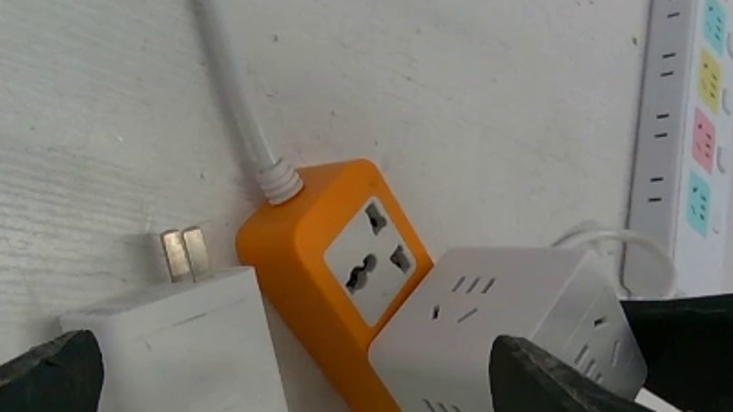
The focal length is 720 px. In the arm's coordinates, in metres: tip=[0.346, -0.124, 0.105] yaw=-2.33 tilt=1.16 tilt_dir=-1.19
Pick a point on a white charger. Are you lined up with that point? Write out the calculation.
White charger: at (194, 407)
Spot straight below the gripper: (153, 350)
Gap right in the picture ≈ 0.014 m
Gap up in the picture ≈ -0.016 m
Picture right, in the arm's axes = (cos(yaw), sin(yaw)) = (cos(-2.33), sin(-2.33)) = (-0.688, -0.725)
Picture up, in the arm's axes = (-sin(yaw), cos(yaw)) = (0.725, -0.688)
Move = gap right × picture right + gap up × picture up = 0.014 × (-0.688, -0.725) + (-0.016) × (0.725, -0.688) = (-0.021, 0.001) m
Goal = tip + move = (0.346, -0.124) + (-0.021, 0.001) = (0.325, -0.123) m
Distance to move = √((-0.021)² + 0.001²) = 0.021 m
Lined up (within 0.02 m)? 0.021 ≥ 0.02, so no
